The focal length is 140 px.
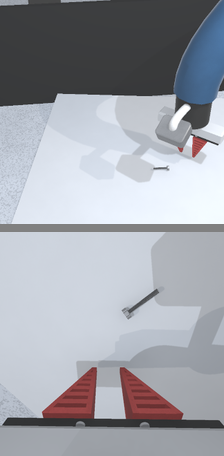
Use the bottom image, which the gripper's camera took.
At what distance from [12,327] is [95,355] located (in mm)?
83

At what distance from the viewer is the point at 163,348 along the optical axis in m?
0.13

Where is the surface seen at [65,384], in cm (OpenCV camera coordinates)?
(-5.4, 4.7, 15.1)

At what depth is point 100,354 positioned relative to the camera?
5.33 inches

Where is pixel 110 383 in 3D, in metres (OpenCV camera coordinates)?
(-0.003, 0.045, 0.151)

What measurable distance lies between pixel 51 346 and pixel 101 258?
9.0 centimetres

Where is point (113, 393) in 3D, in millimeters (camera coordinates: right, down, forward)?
(1, 57, 157)

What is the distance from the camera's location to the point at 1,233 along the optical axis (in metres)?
0.09

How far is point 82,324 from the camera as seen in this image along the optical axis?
12.2cm

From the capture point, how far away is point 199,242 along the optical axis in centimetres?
10.0

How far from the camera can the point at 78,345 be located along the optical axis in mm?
131

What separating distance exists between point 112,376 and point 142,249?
115 millimetres

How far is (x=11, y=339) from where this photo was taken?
127 mm

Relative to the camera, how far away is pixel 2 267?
3.97 inches

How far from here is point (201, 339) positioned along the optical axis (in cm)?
13.1
